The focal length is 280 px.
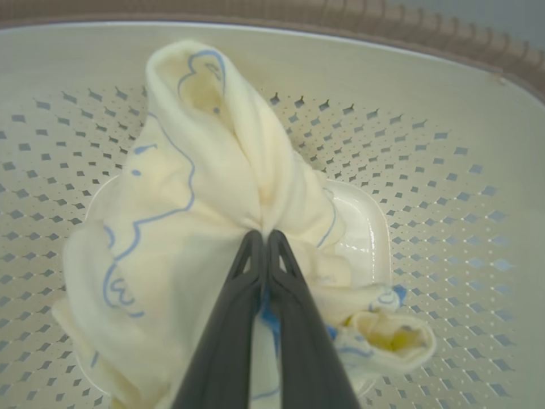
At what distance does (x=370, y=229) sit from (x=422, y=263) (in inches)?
1.53

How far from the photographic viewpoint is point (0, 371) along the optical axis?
5.66 inches

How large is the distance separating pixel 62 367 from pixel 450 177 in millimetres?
248

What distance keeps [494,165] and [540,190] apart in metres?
0.019

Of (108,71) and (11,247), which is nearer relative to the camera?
(108,71)

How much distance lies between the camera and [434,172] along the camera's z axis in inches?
5.80

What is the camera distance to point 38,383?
0.505 ft

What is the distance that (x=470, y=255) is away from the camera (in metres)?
0.140

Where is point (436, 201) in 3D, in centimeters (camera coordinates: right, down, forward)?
(8.9, -0.2, 15.2)

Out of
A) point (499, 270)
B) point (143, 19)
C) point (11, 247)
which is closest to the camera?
point (143, 19)

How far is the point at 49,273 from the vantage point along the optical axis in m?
0.178

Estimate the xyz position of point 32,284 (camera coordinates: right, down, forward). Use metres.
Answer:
(-0.151, 0.051, 0.169)

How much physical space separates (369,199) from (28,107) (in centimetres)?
20.2

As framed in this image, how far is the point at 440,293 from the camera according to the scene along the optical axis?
0.154 metres

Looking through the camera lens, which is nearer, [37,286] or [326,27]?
[326,27]

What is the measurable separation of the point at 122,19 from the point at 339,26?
0.279 feet

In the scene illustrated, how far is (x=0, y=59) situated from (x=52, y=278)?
133 millimetres

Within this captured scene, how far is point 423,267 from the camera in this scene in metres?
0.164

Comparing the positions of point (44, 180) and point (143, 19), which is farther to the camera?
point (44, 180)

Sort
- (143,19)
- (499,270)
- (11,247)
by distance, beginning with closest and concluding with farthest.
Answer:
(143,19) → (499,270) → (11,247)

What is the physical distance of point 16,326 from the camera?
15.8 cm

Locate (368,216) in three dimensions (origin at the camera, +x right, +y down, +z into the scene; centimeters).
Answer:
(6.5, 0.8, 19.2)

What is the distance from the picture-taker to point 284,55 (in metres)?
0.115
